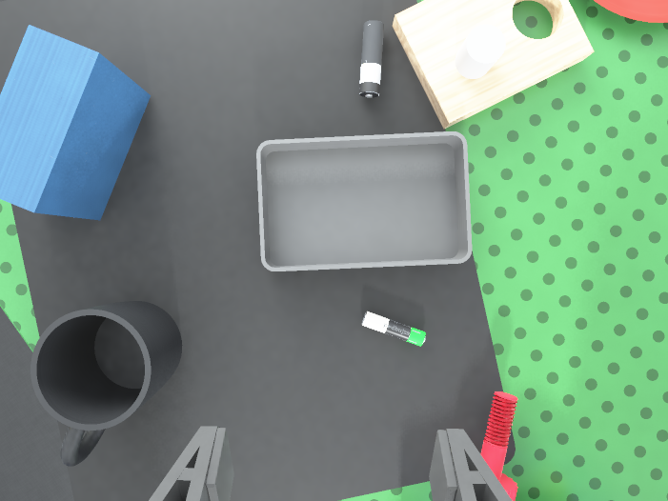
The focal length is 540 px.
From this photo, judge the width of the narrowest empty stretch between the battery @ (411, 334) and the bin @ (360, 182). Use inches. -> 1.2
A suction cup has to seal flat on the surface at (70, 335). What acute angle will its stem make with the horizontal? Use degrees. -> 1
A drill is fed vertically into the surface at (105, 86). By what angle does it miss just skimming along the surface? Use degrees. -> 0
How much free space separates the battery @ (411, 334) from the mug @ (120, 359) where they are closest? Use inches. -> 5.1
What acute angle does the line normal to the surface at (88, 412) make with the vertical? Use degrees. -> 90
